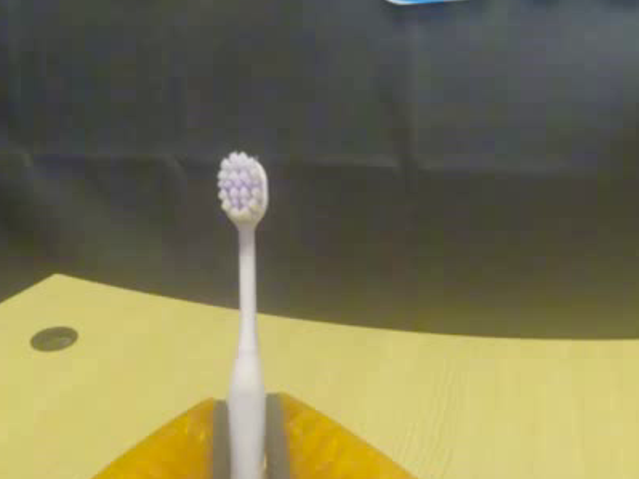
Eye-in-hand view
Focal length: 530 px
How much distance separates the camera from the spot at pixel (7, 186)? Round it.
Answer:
72 centimeters
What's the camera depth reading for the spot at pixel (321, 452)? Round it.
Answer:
12 centimeters
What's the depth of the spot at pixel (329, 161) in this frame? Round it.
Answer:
51 centimeters
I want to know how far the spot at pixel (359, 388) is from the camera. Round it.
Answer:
42 centimeters
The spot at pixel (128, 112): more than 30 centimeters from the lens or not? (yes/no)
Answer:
yes
